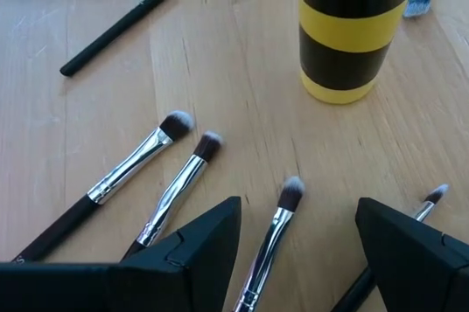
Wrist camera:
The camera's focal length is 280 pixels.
Regarding the picture, is the paintbrush at column 269, row 245 down or up from the yellow-and-black paint bottle at column 349, row 47? Return JSON.
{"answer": "down"}
Look at the paintbrush at column 269, row 245: is the yellow-and-black paint bottle at column 349, row 47 to its left or its right in the photo? Return JSON.
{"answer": "right"}
